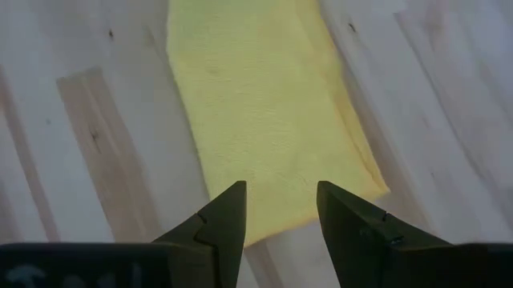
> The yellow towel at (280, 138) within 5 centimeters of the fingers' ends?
no
